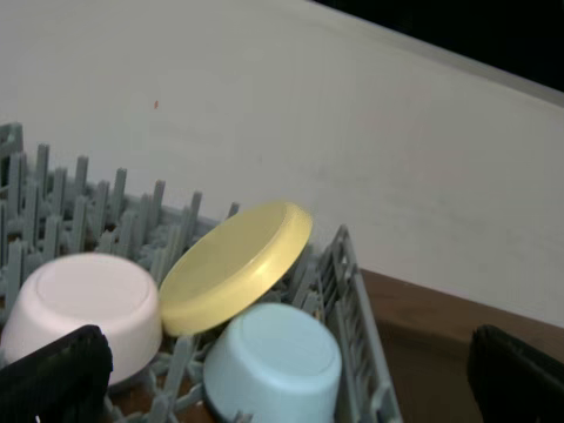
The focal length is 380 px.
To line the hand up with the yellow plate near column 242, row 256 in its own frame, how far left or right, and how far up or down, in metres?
0.037 metres left, then 0.115 metres down

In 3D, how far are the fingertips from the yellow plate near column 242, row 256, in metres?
0.251 metres

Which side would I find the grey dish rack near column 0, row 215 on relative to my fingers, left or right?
left

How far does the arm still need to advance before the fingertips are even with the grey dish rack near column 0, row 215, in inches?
10.0 inches

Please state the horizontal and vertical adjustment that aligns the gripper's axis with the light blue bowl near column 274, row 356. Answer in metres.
0.007 metres left, then 0.155 metres down

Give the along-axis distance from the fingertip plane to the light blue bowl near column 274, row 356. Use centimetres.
14.2 centimetres

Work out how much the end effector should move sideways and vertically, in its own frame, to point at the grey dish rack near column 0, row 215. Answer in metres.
0.273 metres left, then 0.091 metres down

